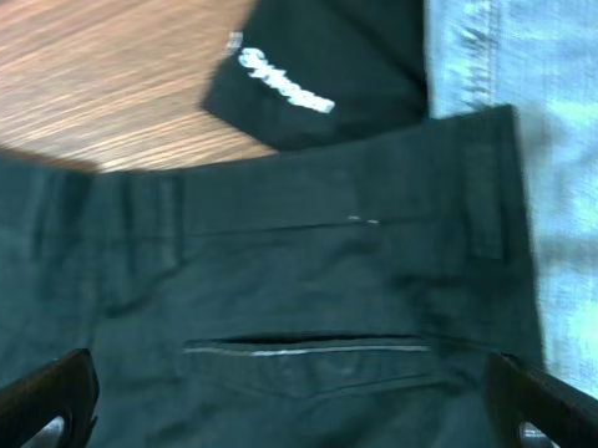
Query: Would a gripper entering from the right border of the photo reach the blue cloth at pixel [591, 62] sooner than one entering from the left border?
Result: yes
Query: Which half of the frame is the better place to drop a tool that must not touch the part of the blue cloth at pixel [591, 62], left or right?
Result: left
